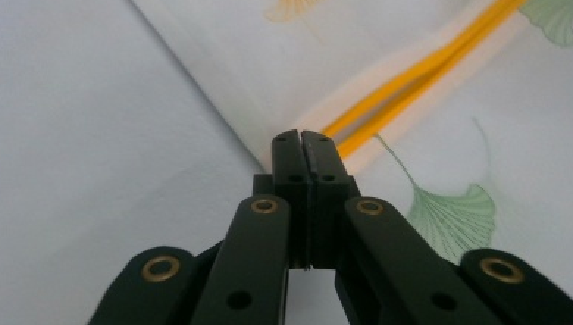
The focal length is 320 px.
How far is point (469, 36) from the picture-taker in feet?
0.57

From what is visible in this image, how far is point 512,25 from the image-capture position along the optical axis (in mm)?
180

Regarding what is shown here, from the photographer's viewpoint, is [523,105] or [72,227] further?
[523,105]

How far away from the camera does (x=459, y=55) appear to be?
0.17m

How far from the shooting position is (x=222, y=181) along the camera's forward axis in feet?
0.42

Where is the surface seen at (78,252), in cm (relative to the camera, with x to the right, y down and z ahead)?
(-7.5, 3.2, 11.1)

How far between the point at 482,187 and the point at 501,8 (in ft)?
0.36

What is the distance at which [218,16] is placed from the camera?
156 millimetres

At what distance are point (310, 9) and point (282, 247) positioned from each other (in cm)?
14.1

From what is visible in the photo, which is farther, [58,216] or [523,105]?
[523,105]

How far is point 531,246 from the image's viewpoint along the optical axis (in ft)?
0.46

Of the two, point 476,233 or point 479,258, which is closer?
point 479,258

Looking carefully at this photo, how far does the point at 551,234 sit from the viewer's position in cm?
14.2

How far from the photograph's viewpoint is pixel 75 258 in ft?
0.36

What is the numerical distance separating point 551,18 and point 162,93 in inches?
8.45

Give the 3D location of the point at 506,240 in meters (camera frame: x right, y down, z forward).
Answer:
(0.095, 0.034, 0.138)

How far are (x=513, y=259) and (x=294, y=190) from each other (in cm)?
4.6

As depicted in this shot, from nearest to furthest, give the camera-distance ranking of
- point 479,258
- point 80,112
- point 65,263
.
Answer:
point 479,258 < point 65,263 < point 80,112

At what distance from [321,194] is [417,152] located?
8.8cm

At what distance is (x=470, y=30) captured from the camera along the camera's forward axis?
175 millimetres

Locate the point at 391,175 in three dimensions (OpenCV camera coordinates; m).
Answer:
(0.046, 0.006, 0.142)

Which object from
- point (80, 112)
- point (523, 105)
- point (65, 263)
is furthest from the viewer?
point (523, 105)
